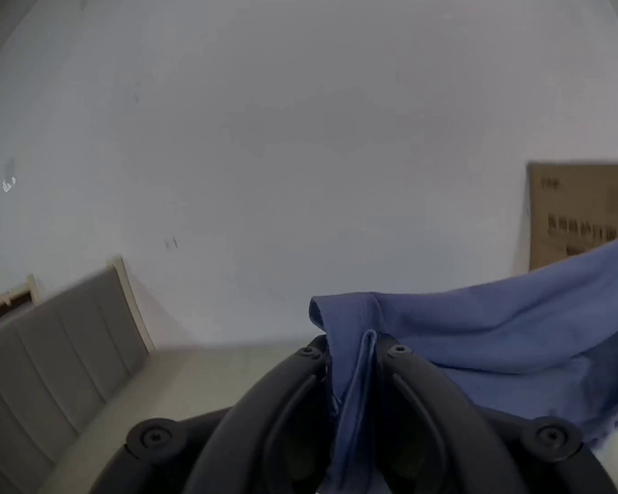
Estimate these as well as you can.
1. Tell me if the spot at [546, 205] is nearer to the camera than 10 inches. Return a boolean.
false
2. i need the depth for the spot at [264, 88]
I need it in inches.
~26.6 inches
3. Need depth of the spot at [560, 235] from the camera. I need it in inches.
~21.5 inches
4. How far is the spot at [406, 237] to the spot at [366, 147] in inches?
~11.8 inches
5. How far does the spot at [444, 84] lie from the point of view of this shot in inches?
~24.5 inches
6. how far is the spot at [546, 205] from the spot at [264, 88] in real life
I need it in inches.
~39.1 inches
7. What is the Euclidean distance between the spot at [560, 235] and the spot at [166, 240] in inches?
~51.3 inches
